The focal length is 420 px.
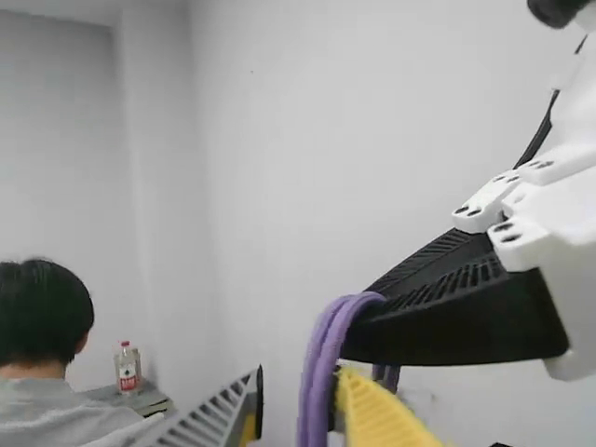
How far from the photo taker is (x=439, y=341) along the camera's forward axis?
143 millimetres
